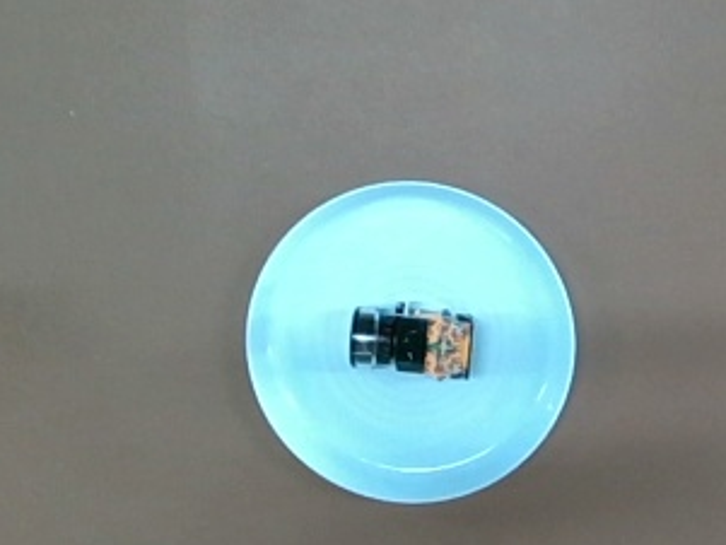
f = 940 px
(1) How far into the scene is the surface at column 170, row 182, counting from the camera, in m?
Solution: 0.552
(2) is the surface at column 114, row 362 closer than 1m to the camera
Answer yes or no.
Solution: Yes
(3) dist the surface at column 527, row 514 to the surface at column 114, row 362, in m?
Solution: 0.257
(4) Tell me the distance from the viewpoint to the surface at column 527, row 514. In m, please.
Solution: 0.545
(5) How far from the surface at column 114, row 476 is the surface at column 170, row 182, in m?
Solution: 0.178
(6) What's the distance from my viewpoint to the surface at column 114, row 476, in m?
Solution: 0.578
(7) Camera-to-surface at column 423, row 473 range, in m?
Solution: 0.542
